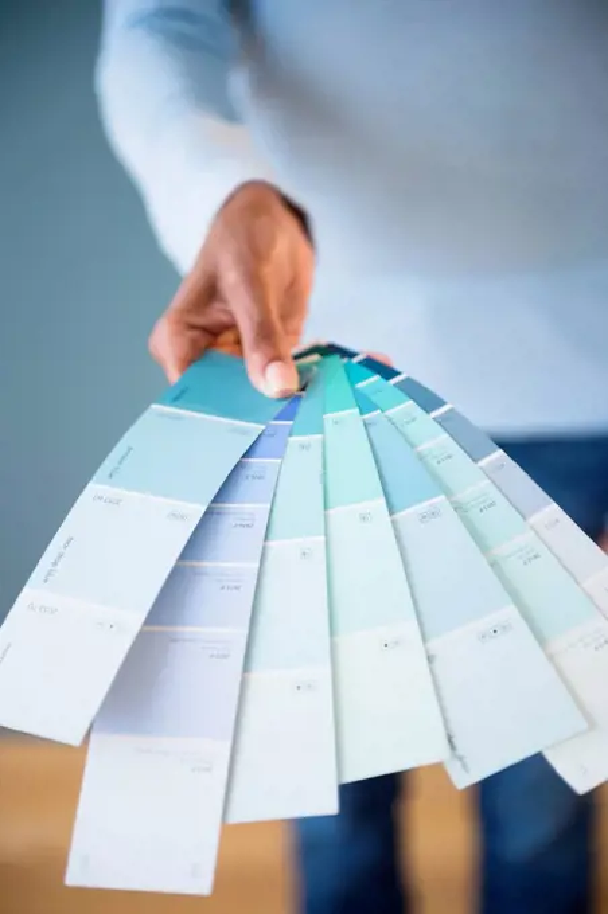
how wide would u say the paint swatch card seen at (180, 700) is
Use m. That'd be about 0.043 metres.
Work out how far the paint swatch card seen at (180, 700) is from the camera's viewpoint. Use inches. 17.6 inches.
